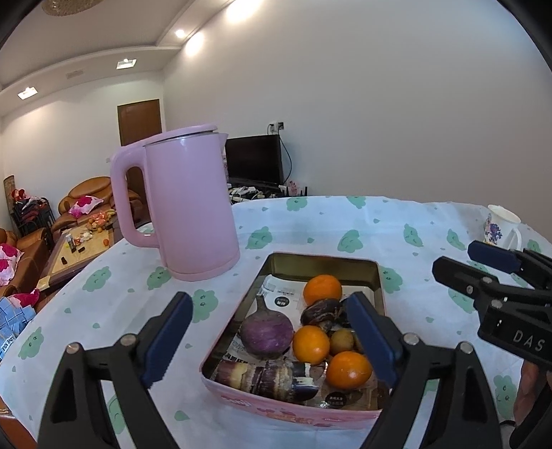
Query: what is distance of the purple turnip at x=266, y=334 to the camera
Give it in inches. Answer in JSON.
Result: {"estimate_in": 6.8}
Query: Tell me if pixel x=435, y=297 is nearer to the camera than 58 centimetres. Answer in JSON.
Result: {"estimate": true}
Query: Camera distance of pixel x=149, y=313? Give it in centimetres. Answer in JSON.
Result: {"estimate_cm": 24.5}
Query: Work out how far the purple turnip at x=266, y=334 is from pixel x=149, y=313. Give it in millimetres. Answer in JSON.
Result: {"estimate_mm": 182}
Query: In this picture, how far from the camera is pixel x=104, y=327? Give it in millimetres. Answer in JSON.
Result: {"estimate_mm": 203}
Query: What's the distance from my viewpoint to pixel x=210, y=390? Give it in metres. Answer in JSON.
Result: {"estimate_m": 0.130}
